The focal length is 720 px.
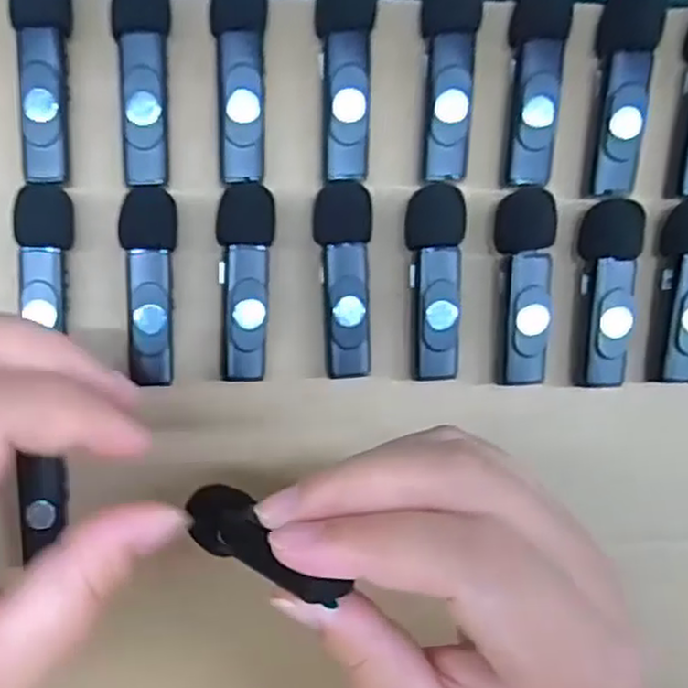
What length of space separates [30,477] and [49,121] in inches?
4.52

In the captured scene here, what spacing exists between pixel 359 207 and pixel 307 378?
0.195ft

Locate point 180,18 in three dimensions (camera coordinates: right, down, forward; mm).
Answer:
(-56, -101, 254)

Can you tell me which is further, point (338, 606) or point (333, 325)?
point (333, 325)

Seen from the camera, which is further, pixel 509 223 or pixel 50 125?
pixel 509 223

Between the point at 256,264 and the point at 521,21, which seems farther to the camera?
the point at 521,21

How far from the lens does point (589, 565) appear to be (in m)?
0.175

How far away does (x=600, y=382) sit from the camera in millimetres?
291

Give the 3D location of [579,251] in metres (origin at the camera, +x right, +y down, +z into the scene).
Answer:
(0.080, -0.028, 0.296)

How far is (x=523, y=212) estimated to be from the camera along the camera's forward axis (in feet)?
0.929

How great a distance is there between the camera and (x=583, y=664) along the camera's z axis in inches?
6.20

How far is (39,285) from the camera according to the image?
0.231 m

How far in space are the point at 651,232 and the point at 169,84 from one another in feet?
0.595

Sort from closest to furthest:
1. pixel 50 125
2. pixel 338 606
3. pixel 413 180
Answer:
pixel 338 606 → pixel 50 125 → pixel 413 180

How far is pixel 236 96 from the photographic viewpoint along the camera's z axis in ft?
0.827

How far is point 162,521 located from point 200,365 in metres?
0.107

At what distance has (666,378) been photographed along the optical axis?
0.980 ft

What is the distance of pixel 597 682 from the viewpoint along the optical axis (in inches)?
6.26

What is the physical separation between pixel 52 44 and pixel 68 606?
0.591 feet

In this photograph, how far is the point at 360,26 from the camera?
268 millimetres

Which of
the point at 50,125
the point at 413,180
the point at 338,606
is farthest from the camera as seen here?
the point at 413,180

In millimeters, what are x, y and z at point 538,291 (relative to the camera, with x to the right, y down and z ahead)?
(63, -14, 278)

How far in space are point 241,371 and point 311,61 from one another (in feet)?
0.343
